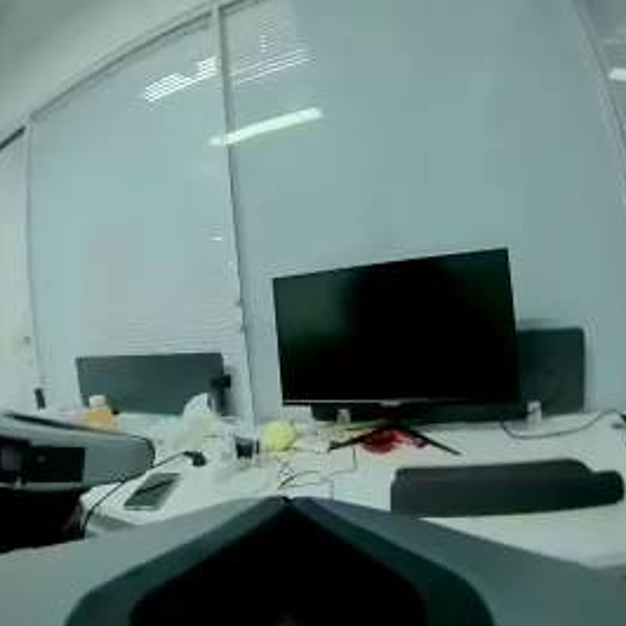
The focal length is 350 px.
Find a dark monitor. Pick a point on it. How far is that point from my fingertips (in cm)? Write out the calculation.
Where the fingertips would meet: pixel (260, 492), depth ≈ 10.7 cm
Dark monitor: pixel (396, 335), depth ≈ 86.9 cm
Ahead = object depth - fingertip depth = 86.9 - 10.7 = 76.2 cm
Right of the fingertips ≈ 29.3 cm
Down from the fingertips ≈ -2.7 cm
Distance = √(ahead² + right² + down²) = √(76.2² + 29.3² + (-2.7)²) = 81.7 cm
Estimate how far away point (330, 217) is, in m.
1.09
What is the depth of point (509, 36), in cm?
81.1
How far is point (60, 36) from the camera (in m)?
1.56
